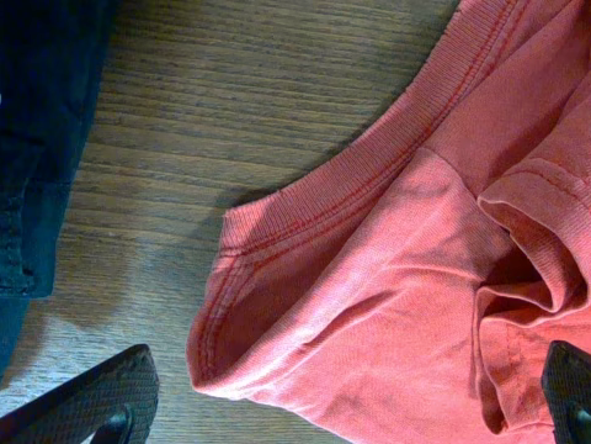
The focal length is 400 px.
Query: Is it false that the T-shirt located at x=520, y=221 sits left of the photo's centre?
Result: Yes.
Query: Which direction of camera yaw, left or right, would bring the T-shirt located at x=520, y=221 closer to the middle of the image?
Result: Right.
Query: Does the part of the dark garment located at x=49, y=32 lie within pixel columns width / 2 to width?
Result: No.
